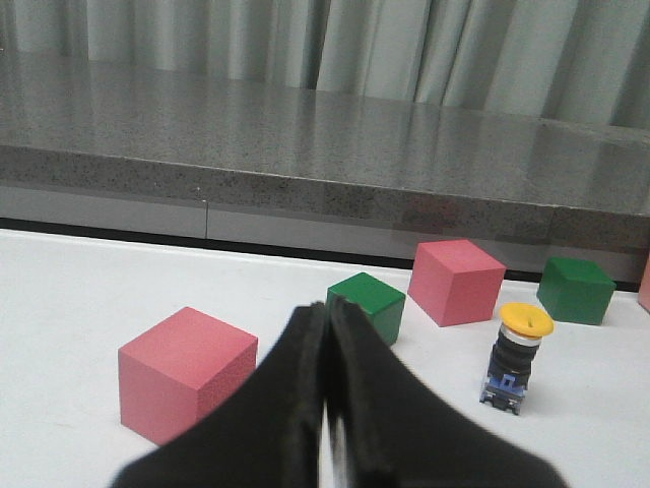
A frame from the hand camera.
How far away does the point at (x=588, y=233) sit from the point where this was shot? 55.4 centimeters
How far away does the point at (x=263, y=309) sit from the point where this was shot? 46.7 centimeters
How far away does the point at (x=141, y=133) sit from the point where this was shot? 60.5 centimeters
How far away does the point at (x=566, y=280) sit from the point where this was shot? 49.2 centimeters
